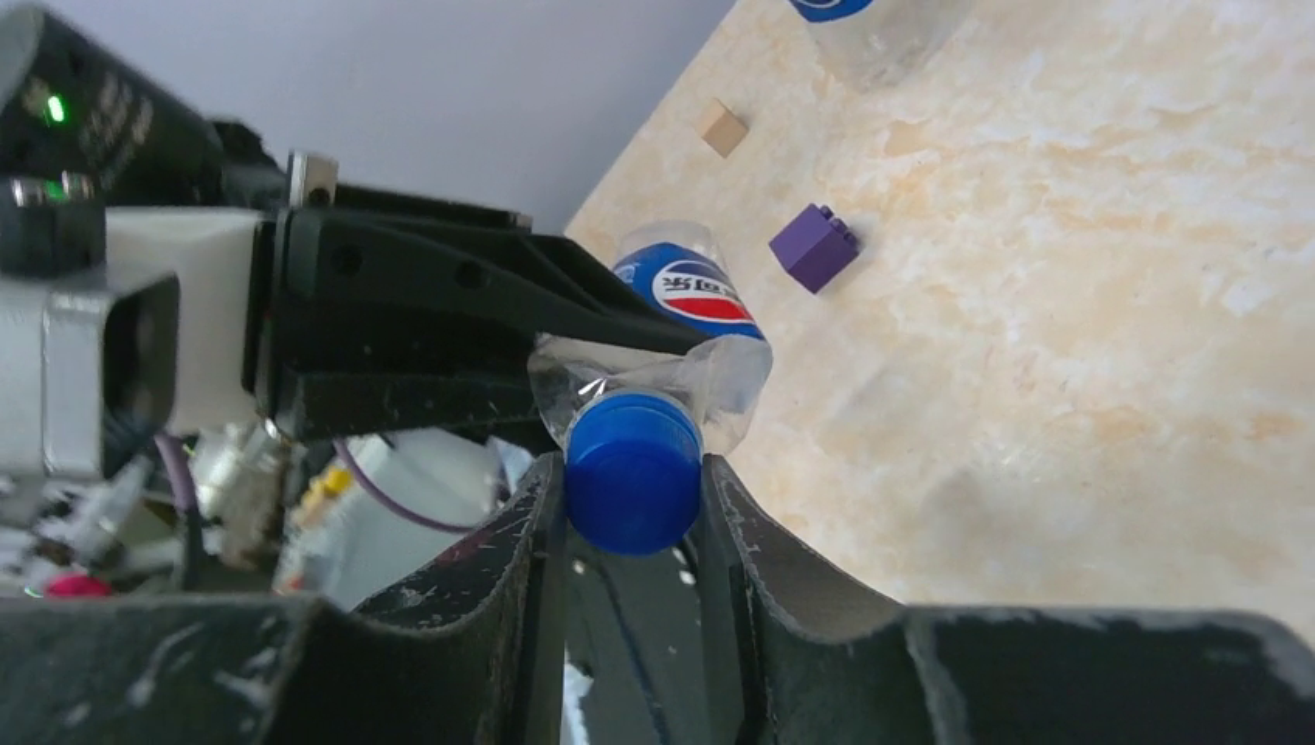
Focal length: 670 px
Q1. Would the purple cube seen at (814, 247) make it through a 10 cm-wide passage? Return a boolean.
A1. True

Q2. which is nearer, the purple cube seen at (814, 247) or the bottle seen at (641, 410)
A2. bottle

